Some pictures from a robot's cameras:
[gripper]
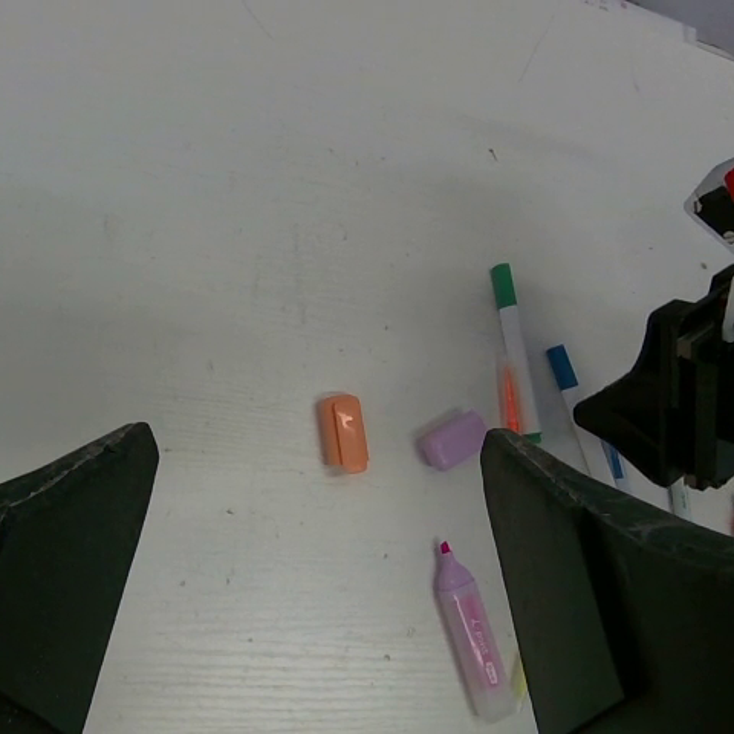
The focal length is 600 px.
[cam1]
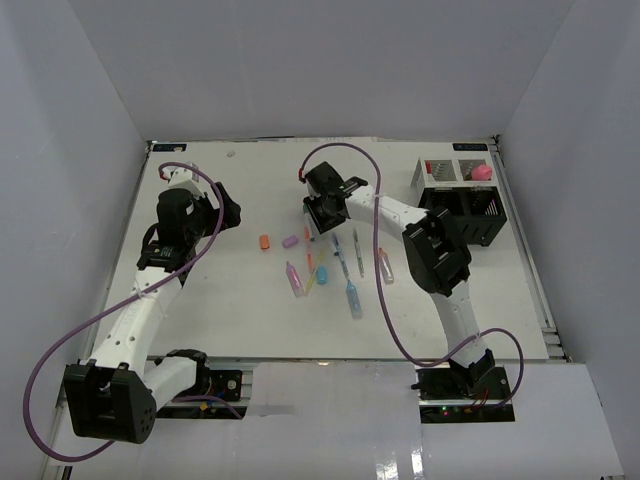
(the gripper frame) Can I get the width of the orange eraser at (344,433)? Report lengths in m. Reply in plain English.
roughly 0.026 metres
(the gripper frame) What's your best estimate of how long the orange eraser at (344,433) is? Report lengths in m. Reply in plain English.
I'd guess 0.044 metres.
